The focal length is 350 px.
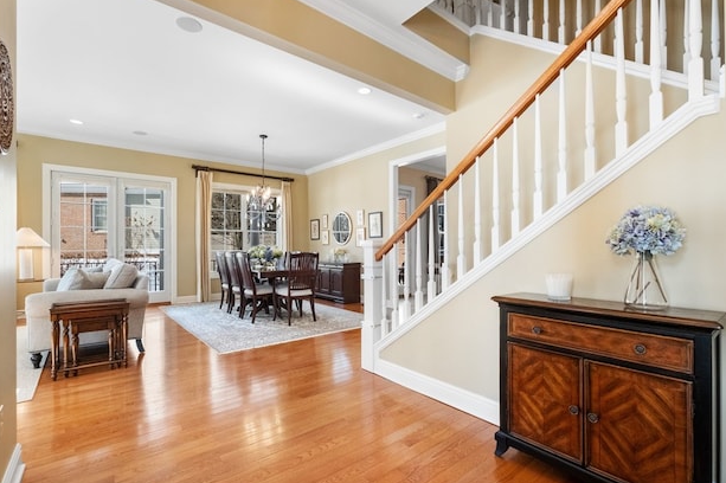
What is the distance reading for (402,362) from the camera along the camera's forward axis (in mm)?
2870

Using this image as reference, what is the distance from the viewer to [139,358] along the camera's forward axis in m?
3.53

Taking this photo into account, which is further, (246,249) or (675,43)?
(246,249)

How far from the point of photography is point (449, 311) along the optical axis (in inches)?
99.2

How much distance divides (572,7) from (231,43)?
122 inches

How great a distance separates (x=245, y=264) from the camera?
4922 millimetres

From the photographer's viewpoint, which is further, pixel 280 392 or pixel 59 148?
pixel 59 148

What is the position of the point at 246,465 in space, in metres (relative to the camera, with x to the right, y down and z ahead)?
(-0.61, 1.17, 1.83)

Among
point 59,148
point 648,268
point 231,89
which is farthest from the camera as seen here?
point 59,148

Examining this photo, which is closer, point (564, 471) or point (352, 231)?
point (564, 471)

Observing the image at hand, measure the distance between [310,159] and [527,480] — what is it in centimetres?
669

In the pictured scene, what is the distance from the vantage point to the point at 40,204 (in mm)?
5557

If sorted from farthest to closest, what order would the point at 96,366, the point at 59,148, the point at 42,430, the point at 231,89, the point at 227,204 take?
the point at 227,204, the point at 59,148, the point at 231,89, the point at 96,366, the point at 42,430

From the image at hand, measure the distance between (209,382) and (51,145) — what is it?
5440 mm

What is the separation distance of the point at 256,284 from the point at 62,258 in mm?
3409

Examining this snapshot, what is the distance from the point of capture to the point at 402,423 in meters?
2.25

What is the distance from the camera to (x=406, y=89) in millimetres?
3253

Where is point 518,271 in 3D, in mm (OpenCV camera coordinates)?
(952, 186, 2148)

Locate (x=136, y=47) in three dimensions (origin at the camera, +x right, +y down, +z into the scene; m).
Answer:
(-2.10, -1.80, 3.25)

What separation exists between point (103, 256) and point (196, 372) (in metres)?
4.35

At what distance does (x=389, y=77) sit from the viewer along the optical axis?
3.12 meters

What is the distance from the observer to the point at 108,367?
3277 millimetres

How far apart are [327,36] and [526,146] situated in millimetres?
1850
